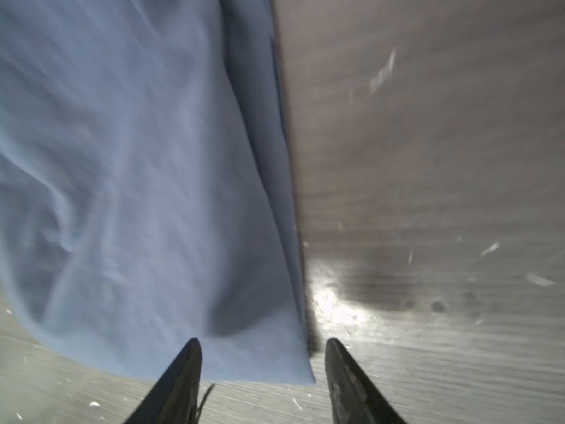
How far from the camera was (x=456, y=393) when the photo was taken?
0.107 meters

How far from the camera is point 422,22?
82mm

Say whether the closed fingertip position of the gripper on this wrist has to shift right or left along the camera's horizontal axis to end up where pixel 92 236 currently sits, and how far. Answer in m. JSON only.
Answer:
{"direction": "left", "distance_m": 0.087}

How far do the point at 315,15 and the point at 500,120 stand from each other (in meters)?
0.072

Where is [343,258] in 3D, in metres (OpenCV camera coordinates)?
(0.027, 0.020, 0.109)

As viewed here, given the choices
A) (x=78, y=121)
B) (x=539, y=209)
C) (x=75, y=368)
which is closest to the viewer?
(x=539, y=209)

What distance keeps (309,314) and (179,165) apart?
0.091m

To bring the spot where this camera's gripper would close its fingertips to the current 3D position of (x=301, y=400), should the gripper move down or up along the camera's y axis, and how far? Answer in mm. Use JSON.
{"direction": "down", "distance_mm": 51}

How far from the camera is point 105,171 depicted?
0.347 ft

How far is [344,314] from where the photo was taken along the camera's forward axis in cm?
11.6

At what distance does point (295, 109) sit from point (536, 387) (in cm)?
13.7

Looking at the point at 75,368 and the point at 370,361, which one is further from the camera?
the point at 75,368

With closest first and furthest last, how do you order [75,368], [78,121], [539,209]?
[539,209] < [78,121] < [75,368]

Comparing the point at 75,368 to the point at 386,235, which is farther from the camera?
the point at 75,368

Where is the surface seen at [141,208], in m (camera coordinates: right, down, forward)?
(-0.063, -0.001, 0.102)

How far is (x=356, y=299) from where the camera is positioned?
0.367ft

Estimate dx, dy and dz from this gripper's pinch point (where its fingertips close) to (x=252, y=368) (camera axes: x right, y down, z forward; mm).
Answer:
(-10, 30, 35)

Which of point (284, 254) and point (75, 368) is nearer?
point (284, 254)

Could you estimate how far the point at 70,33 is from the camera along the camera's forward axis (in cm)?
9.6

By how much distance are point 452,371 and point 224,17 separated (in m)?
0.165

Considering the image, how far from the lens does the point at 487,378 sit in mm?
101

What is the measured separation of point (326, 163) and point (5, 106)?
156mm

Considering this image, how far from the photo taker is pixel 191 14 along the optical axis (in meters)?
0.088

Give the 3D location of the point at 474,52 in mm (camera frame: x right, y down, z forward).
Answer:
(61, -48, 79)

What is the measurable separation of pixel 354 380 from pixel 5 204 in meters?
0.186

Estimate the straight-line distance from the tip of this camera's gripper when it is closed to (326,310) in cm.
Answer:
3.7

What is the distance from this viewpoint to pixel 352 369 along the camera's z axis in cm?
7.6
